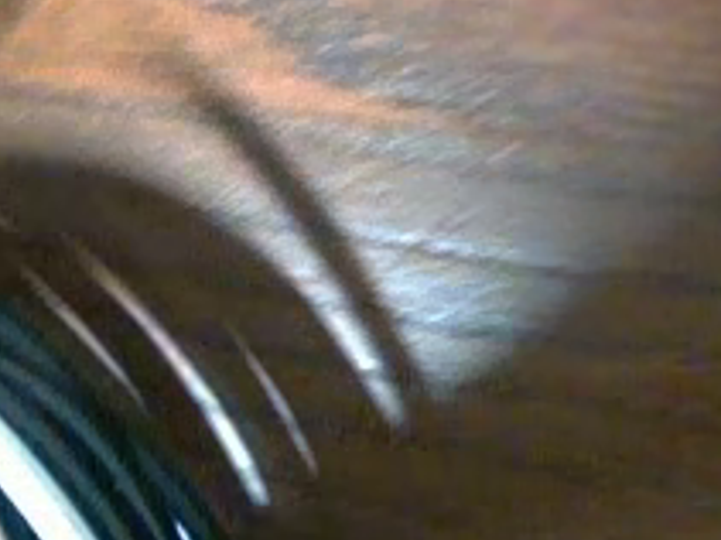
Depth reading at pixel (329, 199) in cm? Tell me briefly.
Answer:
9.3 centimeters, roughly.
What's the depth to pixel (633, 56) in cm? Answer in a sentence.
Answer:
I'd say 8.5 centimeters.
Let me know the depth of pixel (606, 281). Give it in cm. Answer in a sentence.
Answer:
The camera is 8.7 centimeters from pixel (606, 281).
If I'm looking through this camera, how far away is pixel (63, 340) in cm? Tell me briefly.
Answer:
About 10.4 centimeters from the camera.
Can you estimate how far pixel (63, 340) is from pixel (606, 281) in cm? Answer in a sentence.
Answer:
They're about 5.0 centimeters apart.
